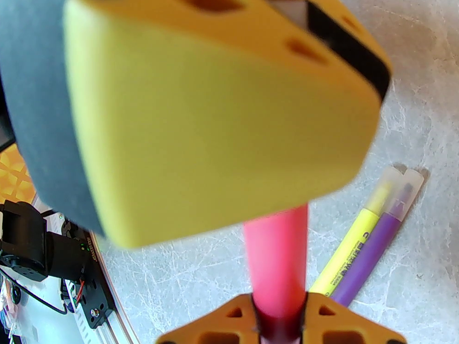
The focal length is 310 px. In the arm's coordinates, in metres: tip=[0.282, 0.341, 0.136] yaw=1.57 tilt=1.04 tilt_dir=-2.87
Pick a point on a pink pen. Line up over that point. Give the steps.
Pink pen: at (279, 252)
Where the gripper would land: (352, 297)
Error right in the image ≈ 0.012 m (measured in the arm's xy plane; from this camera angle, the point appears left of the landing spot)
Error up in the image ≈ 0.011 m
Image right, in the arm's axes = (cos(yaw), sin(yaw)) = (cos(1.57), sin(1.57)) = (0.001, 1.000)
Image up, in the arm's axes = (-sin(yaw), cos(yaw)) = (-1.000, 0.001)
Move = error right × image right + error up × image up = 0.012 × (0.001, 1.000) + 0.011 × (-1.000, 0.001) = (-0.011, 0.012) m
Target = tip + move = (0.282, 0.341) + (-0.011, 0.012) = (0.271, 0.353) m
Distance to move = √((-0.011)² + 0.012²) = 0.016 m
Lined up before moving (within 0.02 m)? 0.016 < 0.02, so yes
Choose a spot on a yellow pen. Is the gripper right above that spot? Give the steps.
Yellow pen: at (349, 247)
Where the gripper would land: (352, 297)
Error right in the image ≈ 0.000 m
Error up in the image ≈ 0.035 m
Image right, in the arm's axes = (cos(yaw), sin(yaw)) = (cos(1.57), sin(1.57)) = (0.001, 1.000)
Image up, in the arm's axes = (-sin(yaw), cos(yaw)) = (-1.000, 0.001)
Move = error right × image right + error up × image up = 0.000 × (0.001, 1.000) + 0.035 × (-1.000, 0.001) = (-0.035, 0.000) m
Target = tip + move = (0.282, 0.341) + (-0.035, 0.000) = (0.247, 0.341) m
Distance to move = √((-0.035)² + 0.000²) = 0.035 m
Lined up (within 0.02 m)? 0.035 ≥ 0.02, so no
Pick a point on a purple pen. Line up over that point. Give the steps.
Purple pen: at (371, 254)
Where the gripper would land: (352, 297)
Error right in the image ≈ 0.015 m
Error up in the image ≈ 0.028 m
Image right, in the arm's axes = (cos(yaw), sin(yaw)) = (cos(1.57), sin(1.57)) = (0.001, 1.000)
Image up, in the arm's axes = (-sin(yaw), cos(yaw)) = (-1.000, 0.001)
Move = error right × image right + error up × image up = 0.015 × (0.001, 1.000) + 0.028 × (-1.000, 0.001) = (-0.028, 0.015) m
Target = tip + move = (0.282, 0.341) + (-0.028, 0.015) = (0.254, 0.356) m
Distance to move = √((-0.028)² + 0.015²) = 0.032 m
Lined up before moving (within 0.02 m)? 0.032 ≥ 0.02, so no
